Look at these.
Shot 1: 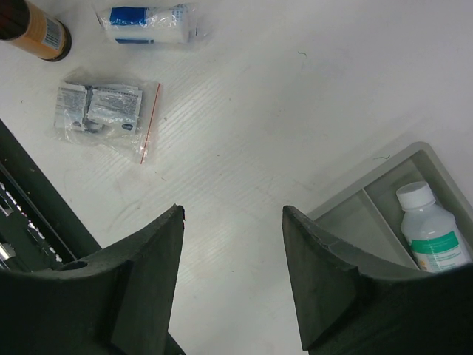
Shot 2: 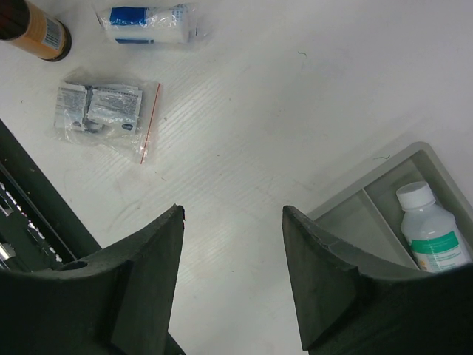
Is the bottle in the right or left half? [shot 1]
right
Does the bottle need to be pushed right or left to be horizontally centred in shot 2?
left
